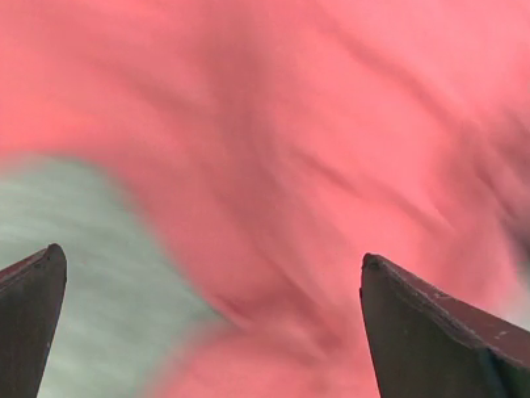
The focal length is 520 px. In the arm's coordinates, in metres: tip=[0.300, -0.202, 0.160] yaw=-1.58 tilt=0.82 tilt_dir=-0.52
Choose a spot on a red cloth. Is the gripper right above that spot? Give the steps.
Red cloth: pixel (305, 67)
Spot straight below the gripper: (92, 186)
Offset right in the image ≈ 0.136 m
Offset up in the image ≈ 0.068 m
Image right, in the arm's axes = (cos(yaw), sin(yaw)) = (cos(-1.58), sin(-1.58)) = (-0.009, -1.000)
Image up, in the arm's axes = (-sin(yaw), cos(yaw)) = (1.000, -0.009)
Move = offset right · image right + offset up · image up = 0.136 · (-0.009, -1.000) + 0.068 · (1.000, -0.009) = (0.067, -0.137) m
New position = tip + move = (0.300, -0.202) + (0.067, -0.137) = (0.367, -0.339) m
Distance to move = √(0.067² + (-0.137)²) = 0.153 m
Lined up (within 0.02 m)? 0.153 ≥ 0.02, so no
